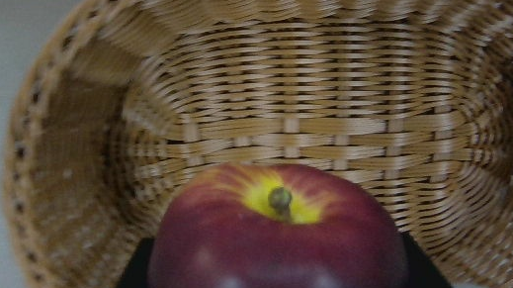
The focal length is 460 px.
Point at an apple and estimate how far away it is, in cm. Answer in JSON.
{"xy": [286, 244], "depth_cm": 13.3}
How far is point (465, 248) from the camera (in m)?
0.303
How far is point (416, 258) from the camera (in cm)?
13.1
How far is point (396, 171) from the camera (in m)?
0.297
